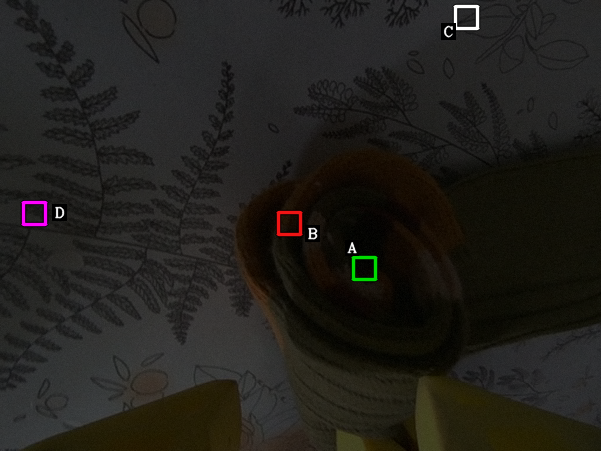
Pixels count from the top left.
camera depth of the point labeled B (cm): 10.1
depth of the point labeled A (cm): 10.8
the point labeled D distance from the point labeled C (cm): 11.1
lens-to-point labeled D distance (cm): 10.1
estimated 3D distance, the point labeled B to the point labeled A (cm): 2.2
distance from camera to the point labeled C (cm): 11.3
